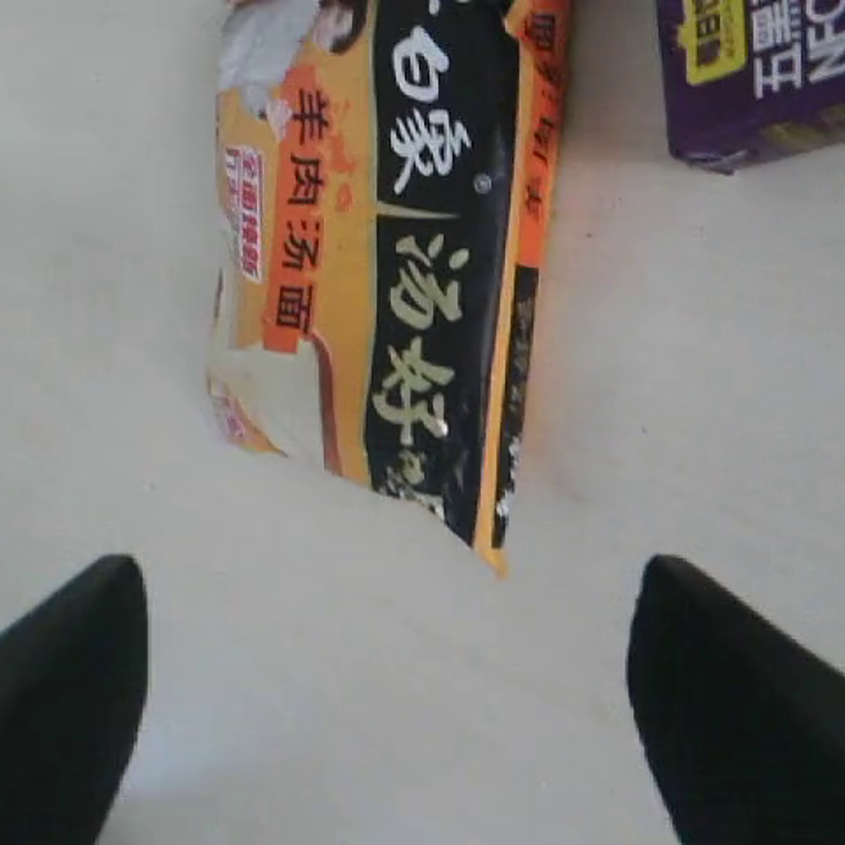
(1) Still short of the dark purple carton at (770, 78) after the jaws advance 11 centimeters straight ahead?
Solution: No
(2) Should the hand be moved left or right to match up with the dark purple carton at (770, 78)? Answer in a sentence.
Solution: The dark purple carton at (770, 78) is positioned to the gripper's right.
